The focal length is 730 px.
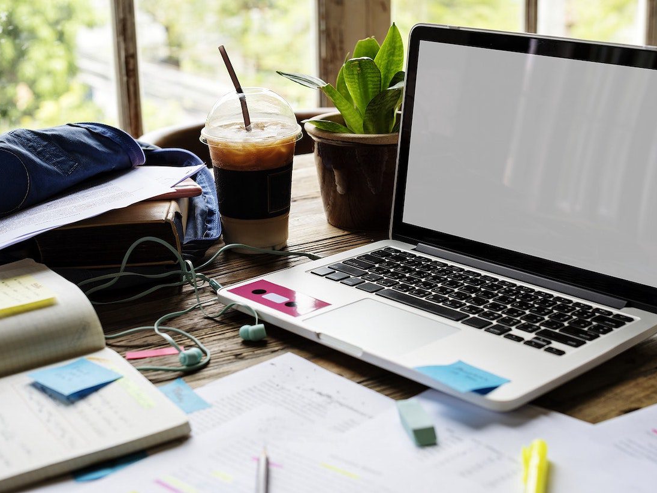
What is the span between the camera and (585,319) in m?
0.71

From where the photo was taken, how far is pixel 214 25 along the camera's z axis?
221 cm

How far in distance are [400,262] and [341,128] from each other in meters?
0.25

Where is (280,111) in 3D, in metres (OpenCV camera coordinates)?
(-0.07, -0.19, 1.02)

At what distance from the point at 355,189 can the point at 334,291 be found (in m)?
0.28

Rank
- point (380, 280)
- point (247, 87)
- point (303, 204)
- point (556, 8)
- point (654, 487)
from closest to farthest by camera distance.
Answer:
point (654, 487), point (380, 280), point (247, 87), point (303, 204), point (556, 8)

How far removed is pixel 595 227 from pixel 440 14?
2.00m

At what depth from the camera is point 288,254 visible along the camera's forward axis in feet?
3.25

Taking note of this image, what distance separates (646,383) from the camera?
0.65m

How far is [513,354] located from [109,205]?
48 centimetres

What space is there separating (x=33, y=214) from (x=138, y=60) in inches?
50.8

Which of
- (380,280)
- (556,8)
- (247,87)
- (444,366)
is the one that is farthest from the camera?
(556,8)

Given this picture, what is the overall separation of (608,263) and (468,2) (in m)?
2.08

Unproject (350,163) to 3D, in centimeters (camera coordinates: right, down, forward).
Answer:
(3, -12, 103)

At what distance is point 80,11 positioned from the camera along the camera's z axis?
1935mm

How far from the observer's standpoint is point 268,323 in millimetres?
780

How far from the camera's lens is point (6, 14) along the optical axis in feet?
6.03

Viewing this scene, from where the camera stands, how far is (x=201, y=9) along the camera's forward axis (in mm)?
2168

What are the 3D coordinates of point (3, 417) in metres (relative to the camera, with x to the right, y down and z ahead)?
(-0.26, 0.13, 0.58)

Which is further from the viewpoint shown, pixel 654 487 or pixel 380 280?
pixel 380 280

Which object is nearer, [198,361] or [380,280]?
[198,361]

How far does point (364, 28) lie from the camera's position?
2.38 metres

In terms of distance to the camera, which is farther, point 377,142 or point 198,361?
point 377,142
